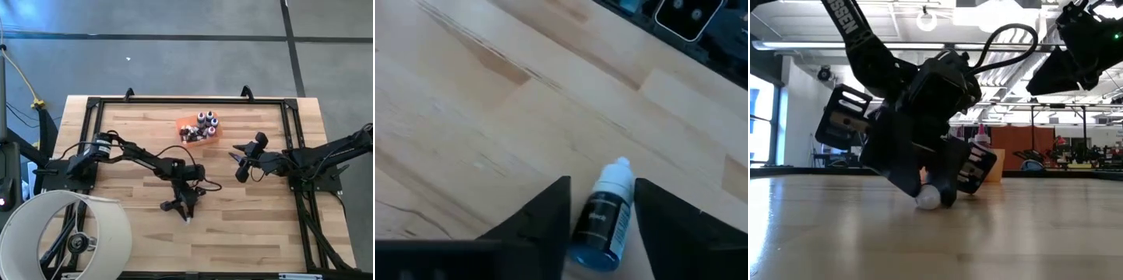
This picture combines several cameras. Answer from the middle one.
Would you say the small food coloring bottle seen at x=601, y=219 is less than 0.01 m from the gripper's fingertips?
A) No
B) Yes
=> A)
